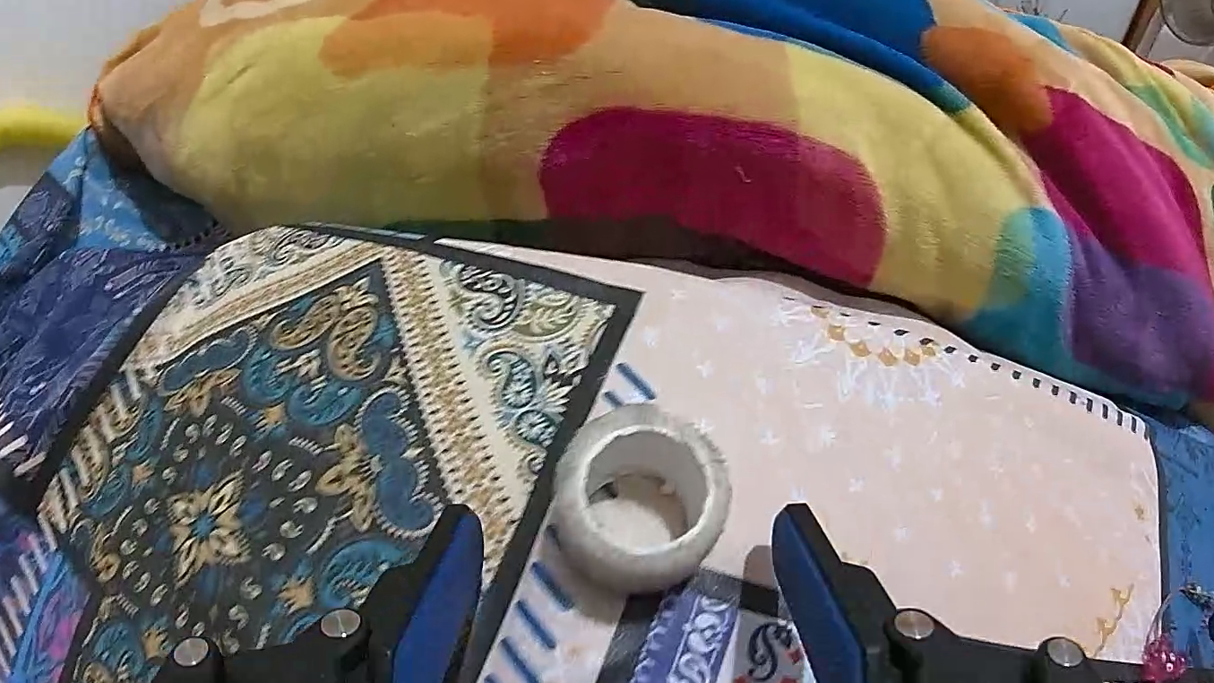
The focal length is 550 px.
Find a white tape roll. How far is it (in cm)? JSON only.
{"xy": [634, 438], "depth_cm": 11.8}
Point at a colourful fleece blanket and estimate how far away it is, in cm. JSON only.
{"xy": [470, 34], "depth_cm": 17.9}
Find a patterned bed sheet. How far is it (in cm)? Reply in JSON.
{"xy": [171, 430], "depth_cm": 13.0}
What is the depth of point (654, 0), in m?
0.25
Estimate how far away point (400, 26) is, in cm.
18.5
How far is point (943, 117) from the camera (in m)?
0.18
